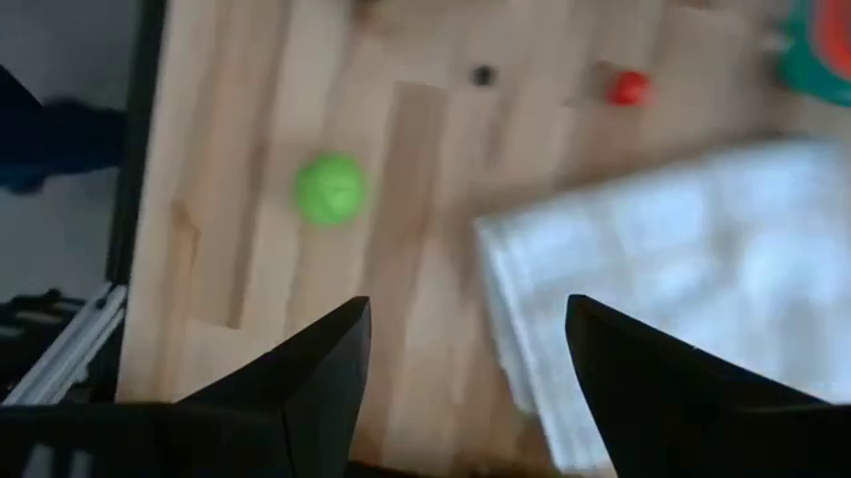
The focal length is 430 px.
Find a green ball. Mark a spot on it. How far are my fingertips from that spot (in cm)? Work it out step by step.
Where the fingertips would meet: pixel (475, 312), depth ≈ 10.9 cm
Green ball: pixel (329, 179), depth ≈ 29.2 cm
Ahead = object depth − fingertip depth = 29.2 − 10.9 = 18.3 cm
Right of the fingertips ≈ -8.1 cm
Down from the fingertips ≈ -5.8 cm
Total distance = √(ahead² + right² + down²) = √(18.3² + (-8.1)² + (-5.8)²) = 20.8 cm
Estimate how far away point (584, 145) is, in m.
0.322
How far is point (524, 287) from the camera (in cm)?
30.9
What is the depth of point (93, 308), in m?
0.336
